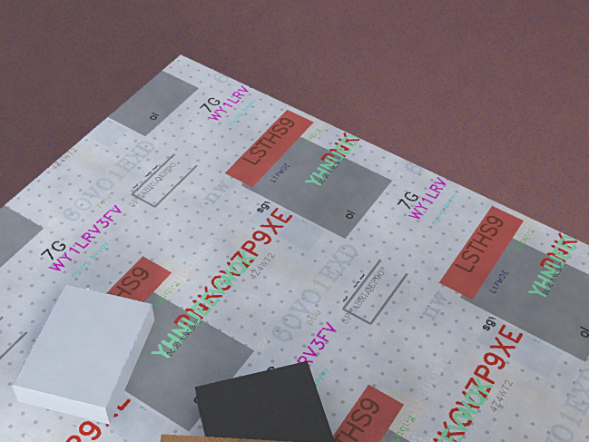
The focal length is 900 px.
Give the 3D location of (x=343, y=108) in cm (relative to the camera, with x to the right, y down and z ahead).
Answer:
(10.7, -24.5, 196.7)

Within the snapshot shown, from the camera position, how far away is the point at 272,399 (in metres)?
0.687

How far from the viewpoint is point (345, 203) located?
0.853m

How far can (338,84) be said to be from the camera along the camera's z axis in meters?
2.017

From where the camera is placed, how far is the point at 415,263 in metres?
0.809

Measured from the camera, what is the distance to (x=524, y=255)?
0.818 metres

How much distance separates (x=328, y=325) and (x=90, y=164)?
0.292 m

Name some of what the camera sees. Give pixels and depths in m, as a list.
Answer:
- box [265,407]: 0.683 m

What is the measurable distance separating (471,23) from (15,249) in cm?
160.5

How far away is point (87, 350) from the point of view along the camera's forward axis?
711mm

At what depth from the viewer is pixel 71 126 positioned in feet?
6.259

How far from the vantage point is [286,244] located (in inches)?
32.25

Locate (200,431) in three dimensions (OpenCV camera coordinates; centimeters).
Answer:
(-7.3, 16.3, 69.6)
